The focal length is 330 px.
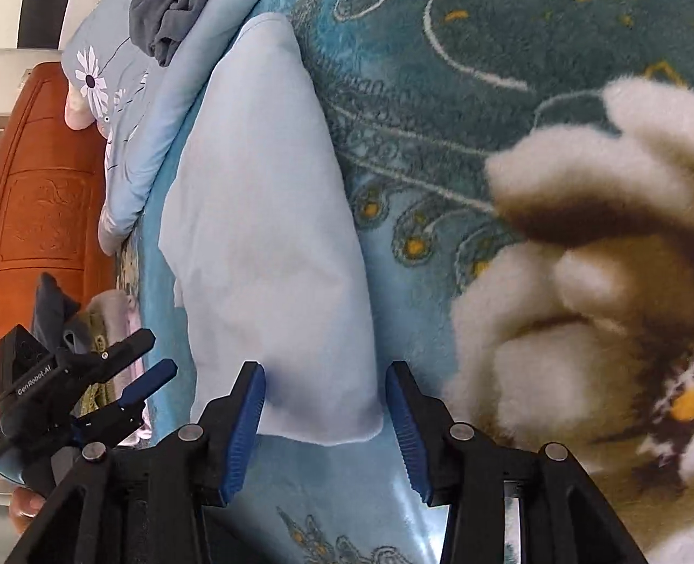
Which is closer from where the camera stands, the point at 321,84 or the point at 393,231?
the point at 393,231

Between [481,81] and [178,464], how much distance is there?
14.6cm

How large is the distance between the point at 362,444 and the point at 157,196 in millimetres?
519

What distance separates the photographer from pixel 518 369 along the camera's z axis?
0.085 meters

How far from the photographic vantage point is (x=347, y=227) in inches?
5.13

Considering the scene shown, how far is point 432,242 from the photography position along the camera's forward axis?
0.111 meters

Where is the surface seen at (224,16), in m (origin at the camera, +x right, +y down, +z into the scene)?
(-0.118, -0.273, 0.239)

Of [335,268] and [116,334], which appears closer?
[335,268]

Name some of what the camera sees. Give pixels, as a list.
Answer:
- orange wooden headboard (39, 195)

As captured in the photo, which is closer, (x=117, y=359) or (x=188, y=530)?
(x=188, y=530)

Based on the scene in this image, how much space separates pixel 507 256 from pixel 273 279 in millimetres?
94

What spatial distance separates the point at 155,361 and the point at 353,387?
46.6 centimetres

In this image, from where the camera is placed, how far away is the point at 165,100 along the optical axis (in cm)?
33.8

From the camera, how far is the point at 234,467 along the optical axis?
0.071m

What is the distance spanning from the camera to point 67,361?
16.6 centimetres

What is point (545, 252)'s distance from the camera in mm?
81

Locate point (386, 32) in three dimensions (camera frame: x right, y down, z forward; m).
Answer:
(0.022, -0.120, 0.126)

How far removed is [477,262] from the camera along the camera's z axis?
0.098 m
